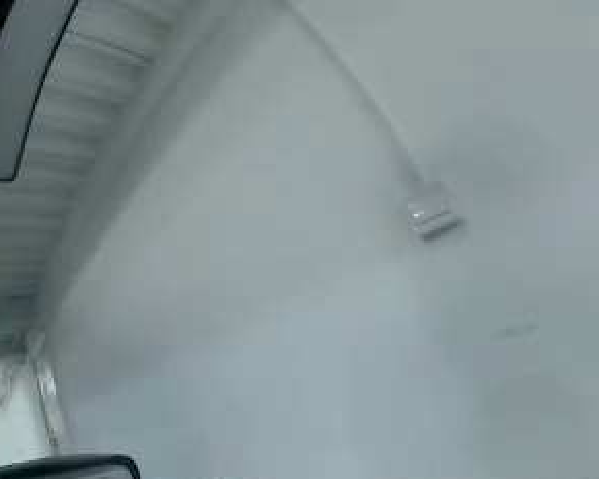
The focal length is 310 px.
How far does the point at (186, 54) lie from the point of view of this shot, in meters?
Around 1.156m.

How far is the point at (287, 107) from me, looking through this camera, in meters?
Looks like 0.871m.

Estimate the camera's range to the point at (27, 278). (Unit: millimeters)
Maybe 2153mm.

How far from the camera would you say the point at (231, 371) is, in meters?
Looks like 0.874m.

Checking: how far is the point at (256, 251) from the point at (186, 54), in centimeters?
About 87.5cm apart.

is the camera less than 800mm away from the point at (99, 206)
no

